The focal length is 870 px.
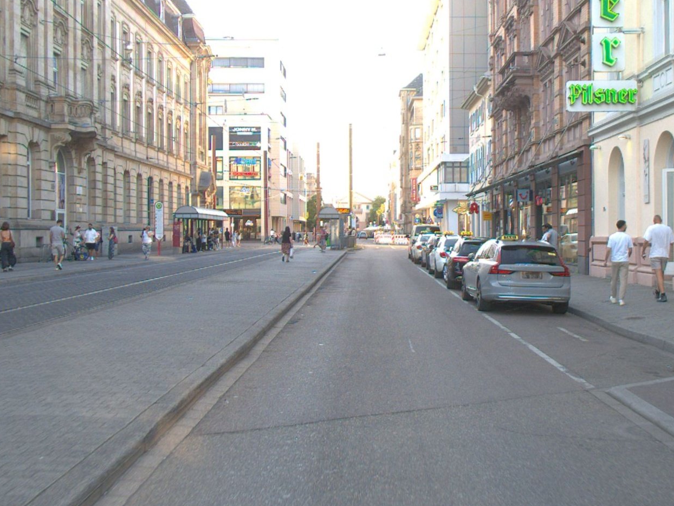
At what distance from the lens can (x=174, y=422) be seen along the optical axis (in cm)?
688

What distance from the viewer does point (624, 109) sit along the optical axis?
23.2 metres

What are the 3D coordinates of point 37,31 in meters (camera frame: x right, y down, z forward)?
(-14.54, -10.29, 43.09)

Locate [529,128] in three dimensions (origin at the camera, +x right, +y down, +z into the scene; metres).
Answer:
(8.96, -5.51, 40.26)

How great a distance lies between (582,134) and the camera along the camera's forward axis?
98.3 feet

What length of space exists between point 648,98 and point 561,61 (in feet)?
34.1

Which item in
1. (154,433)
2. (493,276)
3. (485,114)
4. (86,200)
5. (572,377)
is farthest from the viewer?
(485,114)

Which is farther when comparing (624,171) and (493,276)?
(624,171)

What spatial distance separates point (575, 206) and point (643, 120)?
9.58 m

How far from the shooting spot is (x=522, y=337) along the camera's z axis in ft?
44.7

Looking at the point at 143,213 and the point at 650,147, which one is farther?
the point at 143,213

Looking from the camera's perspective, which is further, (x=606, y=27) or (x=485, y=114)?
(x=485, y=114)

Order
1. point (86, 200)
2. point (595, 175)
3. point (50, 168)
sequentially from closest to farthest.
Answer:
point (595, 175) < point (50, 168) < point (86, 200)

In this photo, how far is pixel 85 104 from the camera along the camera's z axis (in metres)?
45.7

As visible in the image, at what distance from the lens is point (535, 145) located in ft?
122

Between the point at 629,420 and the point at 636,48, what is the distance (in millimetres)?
18440

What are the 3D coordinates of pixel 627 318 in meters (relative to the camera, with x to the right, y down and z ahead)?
(5.47, 1.18, 16.26)

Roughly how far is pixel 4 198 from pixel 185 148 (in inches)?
1621

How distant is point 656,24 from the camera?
22.1 metres

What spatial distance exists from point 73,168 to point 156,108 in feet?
76.0

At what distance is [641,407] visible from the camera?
793cm

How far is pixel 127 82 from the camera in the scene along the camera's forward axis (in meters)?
61.4

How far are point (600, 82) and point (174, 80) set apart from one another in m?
58.1
